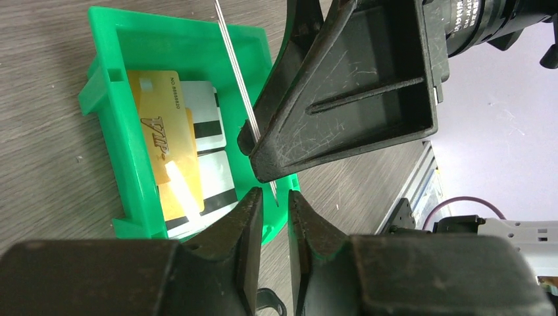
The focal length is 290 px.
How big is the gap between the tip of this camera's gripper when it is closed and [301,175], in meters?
0.21

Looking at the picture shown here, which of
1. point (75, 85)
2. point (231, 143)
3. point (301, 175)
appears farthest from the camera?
point (301, 175)

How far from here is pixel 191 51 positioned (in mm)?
202

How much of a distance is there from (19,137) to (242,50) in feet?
0.52

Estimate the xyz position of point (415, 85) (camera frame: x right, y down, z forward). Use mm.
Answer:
(57, -31, 118)

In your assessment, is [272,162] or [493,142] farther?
[493,142]

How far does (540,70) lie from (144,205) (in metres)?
0.65

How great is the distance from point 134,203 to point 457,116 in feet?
2.14

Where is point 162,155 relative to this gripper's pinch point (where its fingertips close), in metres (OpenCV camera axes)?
(-0.085, -0.021, 0.065)

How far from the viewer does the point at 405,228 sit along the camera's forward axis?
1.624ft

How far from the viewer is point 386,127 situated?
0.424ft

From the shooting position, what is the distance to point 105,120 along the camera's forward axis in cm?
18.9

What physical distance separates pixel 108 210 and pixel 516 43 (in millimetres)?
651

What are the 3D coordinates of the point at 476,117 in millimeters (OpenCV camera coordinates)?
(414, -89, 591)

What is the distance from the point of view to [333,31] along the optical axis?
0.359 ft

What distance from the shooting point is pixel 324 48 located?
112 mm

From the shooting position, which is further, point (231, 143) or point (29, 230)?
point (231, 143)

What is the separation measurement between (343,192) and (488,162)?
1.425ft

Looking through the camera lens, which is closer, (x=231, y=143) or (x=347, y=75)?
(x=347, y=75)

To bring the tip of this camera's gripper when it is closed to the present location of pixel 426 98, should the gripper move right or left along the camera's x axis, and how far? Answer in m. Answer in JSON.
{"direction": "right", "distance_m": 0.063}

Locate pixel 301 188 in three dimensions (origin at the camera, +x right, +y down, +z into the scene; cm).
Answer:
(2.8, 3.6, 35.3)

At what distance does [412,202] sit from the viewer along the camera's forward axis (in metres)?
0.58

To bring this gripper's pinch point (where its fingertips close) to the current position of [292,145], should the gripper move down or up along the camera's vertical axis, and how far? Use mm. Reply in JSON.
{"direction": "up", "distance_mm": 24}

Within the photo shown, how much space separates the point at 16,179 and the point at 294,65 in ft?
0.60

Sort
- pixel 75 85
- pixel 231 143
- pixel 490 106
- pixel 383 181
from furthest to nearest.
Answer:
pixel 490 106
pixel 383 181
pixel 231 143
pixel 75 85

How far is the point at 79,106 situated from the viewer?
0.650ft

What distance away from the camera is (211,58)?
0.734ft
